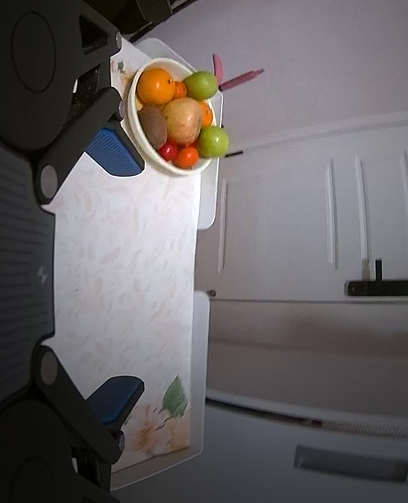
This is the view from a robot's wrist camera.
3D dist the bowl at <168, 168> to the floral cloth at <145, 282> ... 17.0 cm.
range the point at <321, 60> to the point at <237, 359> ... 108.5 cm.
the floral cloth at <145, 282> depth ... 44.9 cm.
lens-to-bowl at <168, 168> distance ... 45.1 cm.
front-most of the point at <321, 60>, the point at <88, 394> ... The point at <88, 394>.
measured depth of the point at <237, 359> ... 94.9 cm.
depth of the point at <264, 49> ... 93.9 cm.
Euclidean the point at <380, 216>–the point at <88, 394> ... 121.5 cm.
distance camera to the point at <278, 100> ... 123.6 cm.
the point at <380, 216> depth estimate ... 114.2 cm.
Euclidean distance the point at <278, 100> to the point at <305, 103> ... 11.8 cm.
